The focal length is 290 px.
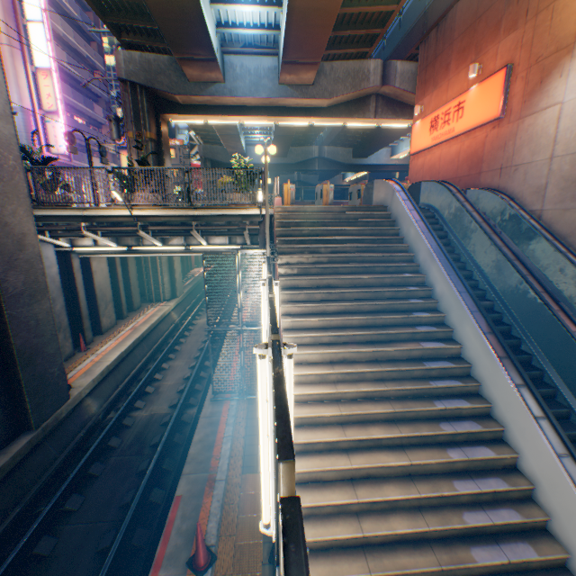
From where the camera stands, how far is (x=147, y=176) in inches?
380

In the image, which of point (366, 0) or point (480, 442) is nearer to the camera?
point (480, 442)

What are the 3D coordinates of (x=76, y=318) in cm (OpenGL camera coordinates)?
(-980, -139, -1331)

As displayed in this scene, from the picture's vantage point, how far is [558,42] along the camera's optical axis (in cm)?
846

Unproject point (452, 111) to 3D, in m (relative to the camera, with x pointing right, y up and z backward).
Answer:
(7.40, 7.96, -12.97)

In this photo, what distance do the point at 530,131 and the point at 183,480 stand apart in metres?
14.3

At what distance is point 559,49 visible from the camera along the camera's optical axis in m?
8.45

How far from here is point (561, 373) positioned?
6191 millimetres

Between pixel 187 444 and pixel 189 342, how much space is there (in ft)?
26.4

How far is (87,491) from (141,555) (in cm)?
265

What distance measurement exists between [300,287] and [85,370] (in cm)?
977

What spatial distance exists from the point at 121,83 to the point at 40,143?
14236 mm

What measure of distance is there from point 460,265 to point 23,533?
527 inches

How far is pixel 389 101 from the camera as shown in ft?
64.8

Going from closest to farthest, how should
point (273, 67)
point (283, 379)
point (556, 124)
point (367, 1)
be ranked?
point (283, 379) → point (556, 124) → point (367, 1) → point (273, 67)

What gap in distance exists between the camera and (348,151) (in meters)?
39.6

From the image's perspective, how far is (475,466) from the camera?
5.04 metres

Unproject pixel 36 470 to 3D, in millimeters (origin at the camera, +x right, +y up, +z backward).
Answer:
(-6902, -5001, -7902)

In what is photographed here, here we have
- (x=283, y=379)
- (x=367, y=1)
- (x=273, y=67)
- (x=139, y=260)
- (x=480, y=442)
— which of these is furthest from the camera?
(x=139, y=260)

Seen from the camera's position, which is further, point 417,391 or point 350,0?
point 350,0

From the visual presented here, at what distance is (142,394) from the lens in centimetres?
1193

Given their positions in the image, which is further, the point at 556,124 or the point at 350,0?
the point at 350,0

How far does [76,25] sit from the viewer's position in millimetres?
32969
